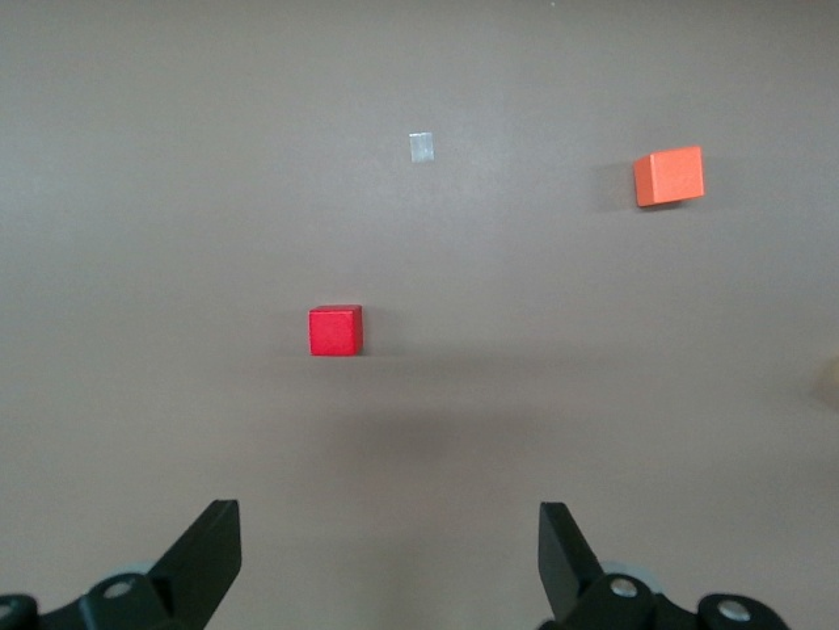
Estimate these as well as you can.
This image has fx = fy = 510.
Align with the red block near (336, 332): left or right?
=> Left
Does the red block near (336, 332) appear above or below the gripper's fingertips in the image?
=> Above
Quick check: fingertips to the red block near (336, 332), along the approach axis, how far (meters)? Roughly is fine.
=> Around 0.37 m
